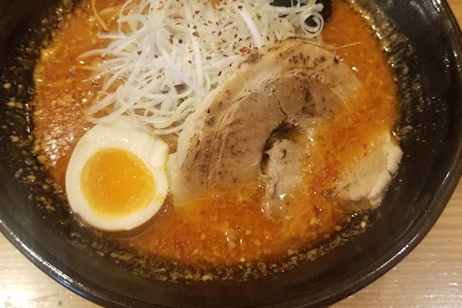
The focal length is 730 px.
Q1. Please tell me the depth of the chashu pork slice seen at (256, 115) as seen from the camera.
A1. About 32.8 centimetres.

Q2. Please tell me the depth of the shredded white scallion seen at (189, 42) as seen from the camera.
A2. About 35.9 centimetres.

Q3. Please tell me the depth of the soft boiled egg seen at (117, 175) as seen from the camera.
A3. About 33.5 centimetres.

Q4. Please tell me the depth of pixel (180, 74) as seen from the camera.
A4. About 35.0 centimetres.

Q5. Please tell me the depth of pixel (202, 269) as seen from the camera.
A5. About 31.7 centimetres.

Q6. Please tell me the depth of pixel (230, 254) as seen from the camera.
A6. About 32.2 centimetres.

